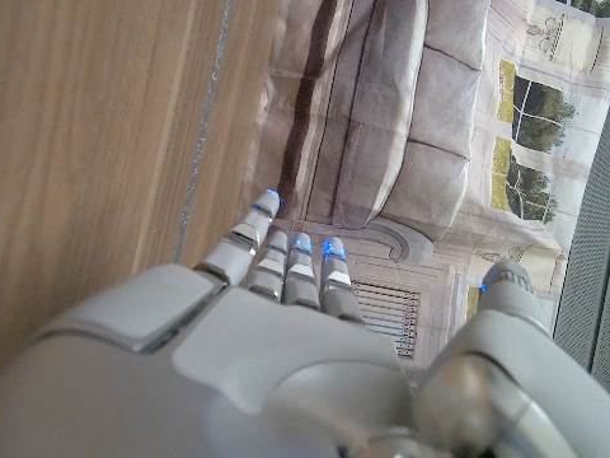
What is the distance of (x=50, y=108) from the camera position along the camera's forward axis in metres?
0.156

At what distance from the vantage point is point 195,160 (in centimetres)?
34.5

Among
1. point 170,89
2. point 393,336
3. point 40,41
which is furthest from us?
point 393,336

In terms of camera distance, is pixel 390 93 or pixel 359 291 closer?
pixel 390 93

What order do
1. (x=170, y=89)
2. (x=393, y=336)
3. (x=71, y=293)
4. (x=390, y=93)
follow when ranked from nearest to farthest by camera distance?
(x=71, y=293), (x=170, y=89), (x=390, y=93), (x=393, y=336)

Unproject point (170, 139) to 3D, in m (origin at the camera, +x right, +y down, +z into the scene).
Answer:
(-0.121, -0.076, 0.279)

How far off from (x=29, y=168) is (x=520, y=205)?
793 millimetres

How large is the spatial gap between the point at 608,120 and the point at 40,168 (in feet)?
6.504

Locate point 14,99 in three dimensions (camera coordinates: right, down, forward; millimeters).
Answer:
(-124, -51, 139)

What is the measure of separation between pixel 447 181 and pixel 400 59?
24.6cm

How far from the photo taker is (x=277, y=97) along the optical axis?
609mm

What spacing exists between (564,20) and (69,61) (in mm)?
988

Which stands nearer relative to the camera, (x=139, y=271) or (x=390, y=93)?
(x=139, y=271)

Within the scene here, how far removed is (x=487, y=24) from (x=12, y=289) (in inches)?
32.95

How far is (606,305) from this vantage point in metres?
1.099

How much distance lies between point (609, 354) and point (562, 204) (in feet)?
3.074

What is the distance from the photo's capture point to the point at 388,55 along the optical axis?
57.1cm

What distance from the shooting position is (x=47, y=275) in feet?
0.576

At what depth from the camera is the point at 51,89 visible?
15.4 centimetres

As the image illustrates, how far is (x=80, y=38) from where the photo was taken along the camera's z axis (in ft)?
0.539

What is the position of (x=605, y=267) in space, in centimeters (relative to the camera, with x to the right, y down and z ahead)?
(134.4, 15.9, 113.1)

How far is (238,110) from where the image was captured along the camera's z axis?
1.530 feet
